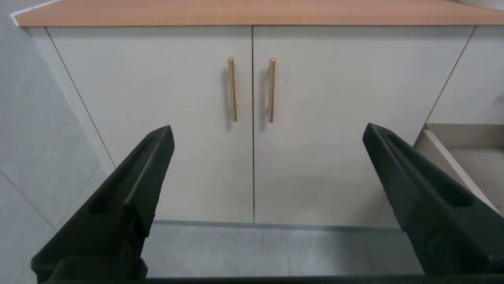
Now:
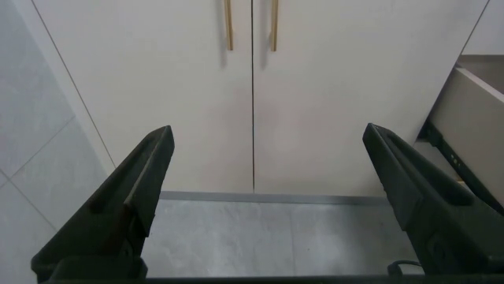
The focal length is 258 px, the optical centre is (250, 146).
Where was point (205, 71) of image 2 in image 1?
[213, 133]
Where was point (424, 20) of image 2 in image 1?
[394, 99]
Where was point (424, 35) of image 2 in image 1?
[395, 110]
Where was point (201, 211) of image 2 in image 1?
[207, 236]
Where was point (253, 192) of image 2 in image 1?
[253, 221]
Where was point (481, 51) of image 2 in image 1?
[443, 121]
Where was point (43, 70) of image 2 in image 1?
[76, 132]
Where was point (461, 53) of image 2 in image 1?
[427, 122]
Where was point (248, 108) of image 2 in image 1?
[249, 159]
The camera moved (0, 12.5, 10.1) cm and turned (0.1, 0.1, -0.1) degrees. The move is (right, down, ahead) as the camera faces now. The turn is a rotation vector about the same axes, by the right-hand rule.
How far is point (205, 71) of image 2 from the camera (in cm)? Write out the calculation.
Match in image 1: (213, 133)
Lens distortion: small
Without the rotation = (213, 133) rotated by (-0.1, -0.1, 0.1) degrees = (213, 133)
Parallax in y = 133 − 71 = 62 px
Pixels from centre = 133 − 146 = -13 px
Depth = (focal length × move down − pixels from centre × move ahead) / parallax = (258 × 12.5 − (-13) × 10.1) / 62 = (3225 − (-131.3)) / 62 = 3356.3 / 62 = 54.1 cm
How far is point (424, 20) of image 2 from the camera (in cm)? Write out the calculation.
Match in image 1: (394, 99)
Lens distortion: small
Without the rotation = (394, 99) rotated by (-0.1, -0.1, 0.1) degrees = (393, 100)
Parallax in y = 100 − 20 = 80 px
Pixels from centre = 100 − 146 = -46 px
Depth = (focal length × move down − pixels from centre × move ahead) / parallax = (258 × 12.5 − (-46) × 10.1) / 80 = (3225 − (-464.6)) / 80 = 3689.6 / 80 = 46.1 cm
